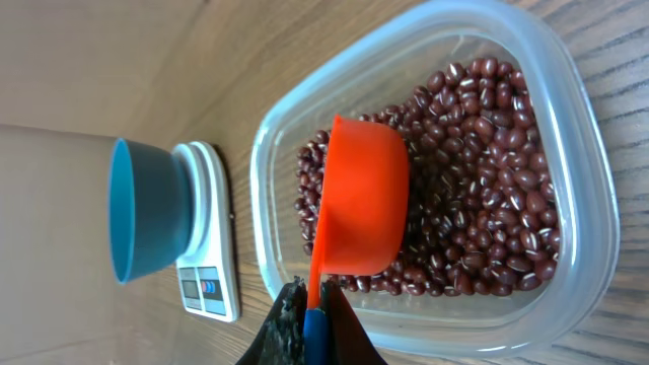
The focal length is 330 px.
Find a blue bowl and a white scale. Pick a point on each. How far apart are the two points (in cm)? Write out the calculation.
Blue bowl: pixel (149, 196), depth ≈ 33.2 cm
White scale: pixel (206, 263), depth ≈ 38.6 cm
Offset in the image plane ≈ 9.0 cm
Depth offset = 38.6 − 33.2 = 5.4 cm
Distance = √(offset in the image plane² + depth offset²) = √(9.0² + 5.4²) = 10.5 cm
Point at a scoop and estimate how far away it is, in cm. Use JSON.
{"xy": [363, 201], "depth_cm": 11.2}
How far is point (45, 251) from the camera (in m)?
0.92
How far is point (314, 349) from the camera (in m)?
0.07
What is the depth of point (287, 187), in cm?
20.0
